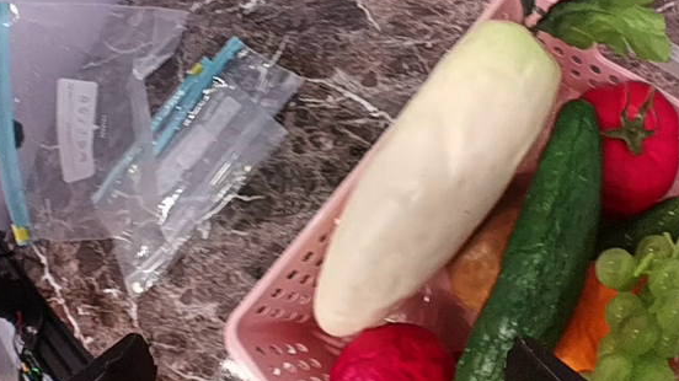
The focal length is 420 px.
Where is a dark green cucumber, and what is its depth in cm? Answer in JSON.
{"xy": [551, 246], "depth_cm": 16.8}
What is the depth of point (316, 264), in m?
0.249
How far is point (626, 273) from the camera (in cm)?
14.5
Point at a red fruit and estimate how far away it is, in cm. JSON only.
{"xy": [639, 121], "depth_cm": 18.6}
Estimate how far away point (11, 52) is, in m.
0.196
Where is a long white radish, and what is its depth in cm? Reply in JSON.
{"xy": [450, 156], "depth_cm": 18.5}
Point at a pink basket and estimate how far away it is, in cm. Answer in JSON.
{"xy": [274, 341], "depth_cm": 25.1}
